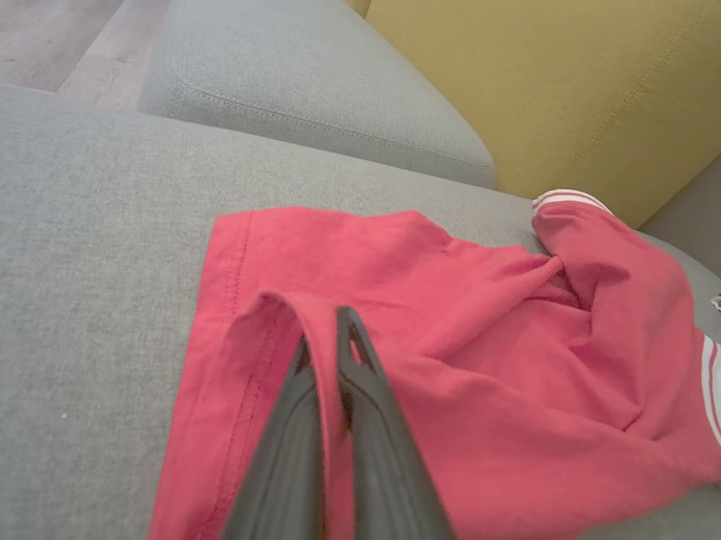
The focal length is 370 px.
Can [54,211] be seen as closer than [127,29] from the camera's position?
Yes

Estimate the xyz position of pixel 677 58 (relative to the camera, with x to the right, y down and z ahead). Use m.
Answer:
(0.429, -0.287, 0.512)

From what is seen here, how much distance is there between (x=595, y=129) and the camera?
1.908 feet

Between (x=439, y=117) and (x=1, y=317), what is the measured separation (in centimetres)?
63.0

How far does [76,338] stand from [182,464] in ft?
0.21

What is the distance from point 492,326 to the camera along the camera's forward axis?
0.685 ft

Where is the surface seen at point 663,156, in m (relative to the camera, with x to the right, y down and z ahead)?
(0.490, -0.184, 0.618)

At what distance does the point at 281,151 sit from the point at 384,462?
285 millimetres

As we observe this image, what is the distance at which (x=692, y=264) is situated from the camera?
0.57 metres

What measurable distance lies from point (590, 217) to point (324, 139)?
333 millimetres

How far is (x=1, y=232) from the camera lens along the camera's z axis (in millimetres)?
146

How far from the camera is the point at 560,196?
311 mm

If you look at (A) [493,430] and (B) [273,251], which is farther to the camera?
(B) [273,251]

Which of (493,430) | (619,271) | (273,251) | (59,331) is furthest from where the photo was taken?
(619,271)

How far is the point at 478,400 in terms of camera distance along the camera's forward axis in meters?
0.15

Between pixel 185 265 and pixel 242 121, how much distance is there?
0.33 meters

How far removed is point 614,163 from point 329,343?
0.69 meters

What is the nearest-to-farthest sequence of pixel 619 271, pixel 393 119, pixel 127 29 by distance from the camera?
pixel 619 271
pixel 393 119
pixel 127 29

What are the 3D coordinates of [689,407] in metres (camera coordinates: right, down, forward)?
(0.201, 0.084, 0.226)

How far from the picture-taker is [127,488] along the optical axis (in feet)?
0.34

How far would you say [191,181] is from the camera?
222 millimetres

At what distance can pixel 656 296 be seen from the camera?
22.5cm
